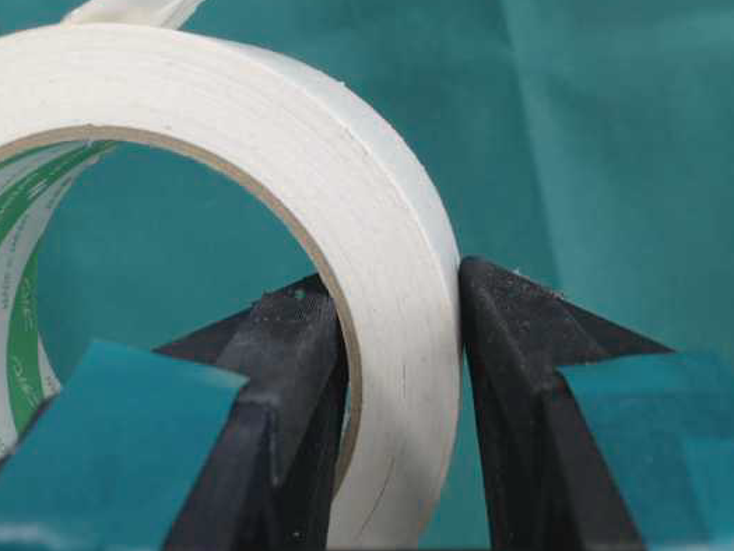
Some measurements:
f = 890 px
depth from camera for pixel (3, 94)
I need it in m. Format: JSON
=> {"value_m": 0.121}
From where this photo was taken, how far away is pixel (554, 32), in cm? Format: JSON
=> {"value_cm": 35.5}
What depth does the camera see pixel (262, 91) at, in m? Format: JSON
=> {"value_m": 0.121}
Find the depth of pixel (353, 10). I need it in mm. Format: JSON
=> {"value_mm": 362}
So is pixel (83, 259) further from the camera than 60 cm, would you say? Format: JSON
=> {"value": false}
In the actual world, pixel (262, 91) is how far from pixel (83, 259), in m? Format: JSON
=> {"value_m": 0.266}
